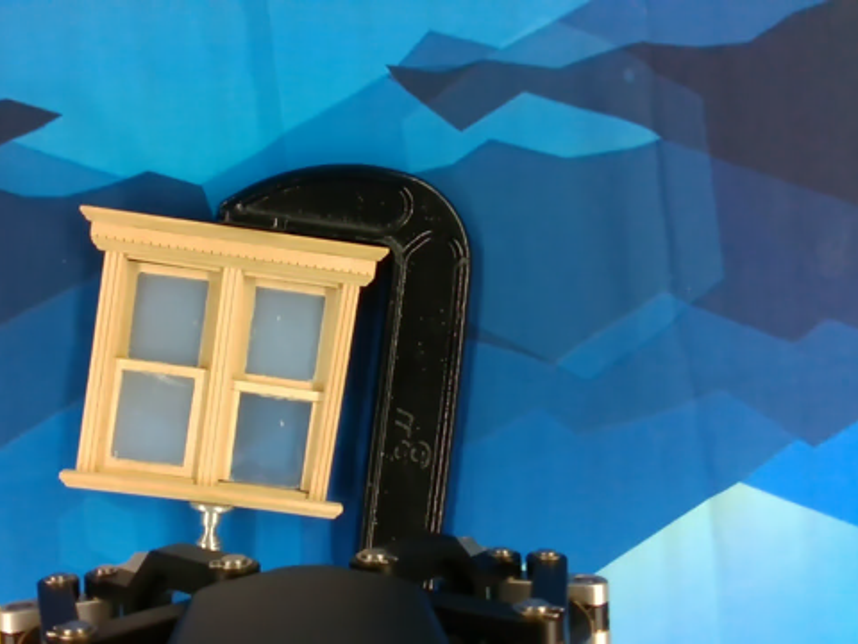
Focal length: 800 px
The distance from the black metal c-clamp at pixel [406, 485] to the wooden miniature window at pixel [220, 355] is 12.2 centimeters.
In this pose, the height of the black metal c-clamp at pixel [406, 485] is 2.0 centimeters.
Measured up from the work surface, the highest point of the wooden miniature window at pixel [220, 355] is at 2.0 centimeters.
